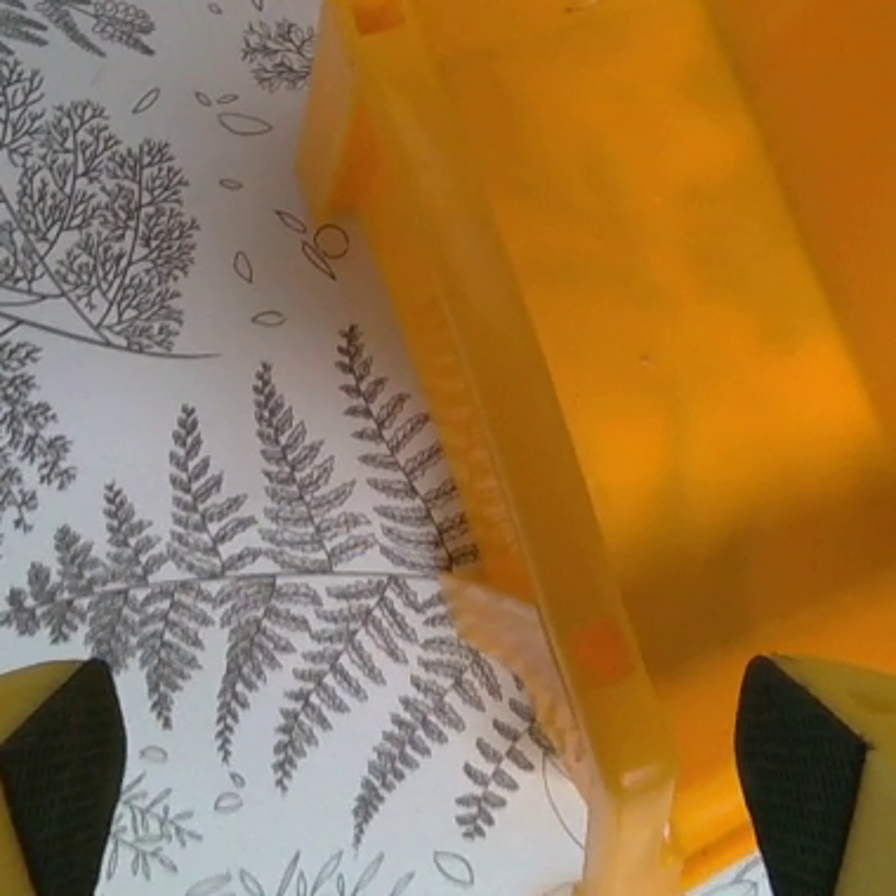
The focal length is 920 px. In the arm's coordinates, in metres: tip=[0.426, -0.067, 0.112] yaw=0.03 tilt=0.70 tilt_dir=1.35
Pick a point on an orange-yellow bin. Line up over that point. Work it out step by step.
Orange-yellow bin: pixel (732, 126)
Spot straight below the gripper: (333, 636)
Gap right in the image ≈ 0.095 m
Gap up in the image ≈ 0.116 m
Image right, in the arm's axes = (cos(yaw), sin(yaw)) = (cos(0.03), sin(0.03)) = (1.000, 0.030)
Image up, in the arm's axes = (-sin(yaw), cos(yaw)) = (-0.030, 1.000)
Move = gap right × image right + gap up × image up = 0.095 × (1.000, 0.030) + 0.116 × (-0.030, 1.000) = (0.092, 0.119) m
Goal = tip + move = (0.426, -0.067) + (0.092, 0.119) = (0.518, 0.052) m
Length of the move = √(0.092² + 0.119²) = 0.150 m
Lined up to begin with (within 0.02 m)? 0.150 ≥ 0.02, so no
